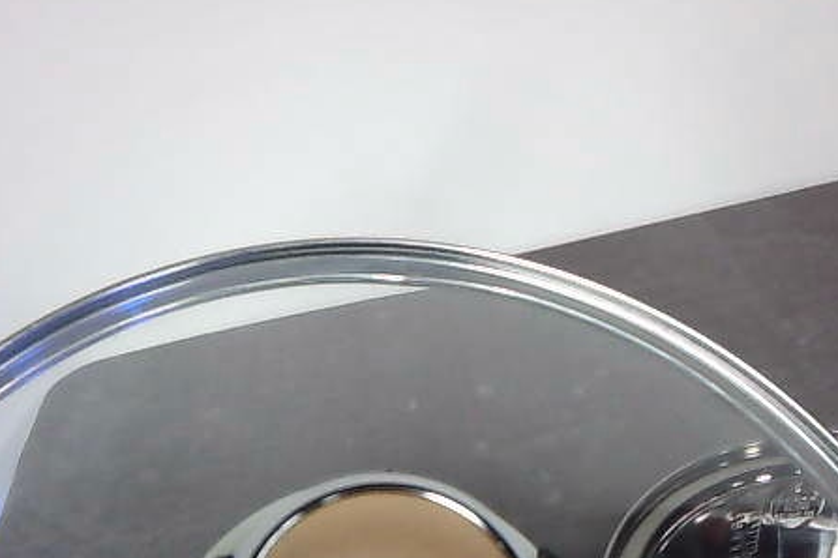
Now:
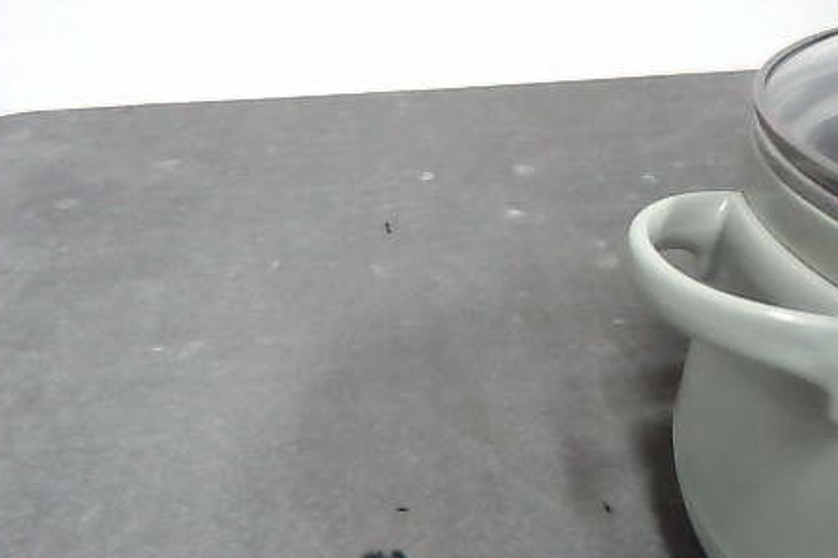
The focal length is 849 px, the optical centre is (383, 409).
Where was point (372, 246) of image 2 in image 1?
hidden
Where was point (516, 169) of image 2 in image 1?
[481, 391]
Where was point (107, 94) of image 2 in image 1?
[149, 336]
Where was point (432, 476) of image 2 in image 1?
out of view
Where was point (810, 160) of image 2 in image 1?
out of view
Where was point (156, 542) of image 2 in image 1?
out of view
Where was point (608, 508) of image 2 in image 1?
out of view
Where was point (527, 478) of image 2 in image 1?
out of view
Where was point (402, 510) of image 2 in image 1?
out of view
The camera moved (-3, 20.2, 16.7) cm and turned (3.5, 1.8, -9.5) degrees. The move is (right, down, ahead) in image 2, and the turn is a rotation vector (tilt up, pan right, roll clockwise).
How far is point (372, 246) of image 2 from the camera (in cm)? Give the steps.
In image 1: hidden, so can't triangulate
Depth ≈ 48.6 cm
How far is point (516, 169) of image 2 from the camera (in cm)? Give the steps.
In image 1: (481, 391)
Lens distortion: small
With the camera's turn undone = (481, 391) rotated by (-3.5, -1.8, 9.5) degrees = (452, 457)
Disparity in y = 457 − 169 = 288 px
Pixels from centre = 457 − 409 = 48 px
Depth = (focal length × move down − pixels from centre × move ahead) ÷ disparity = (849 × 20.2 − 48 × 16.7) ÷ 288 = (17149.8 − 801.6) ÷ 288 = 16348.2 ÷ 288 = 56.8 cm
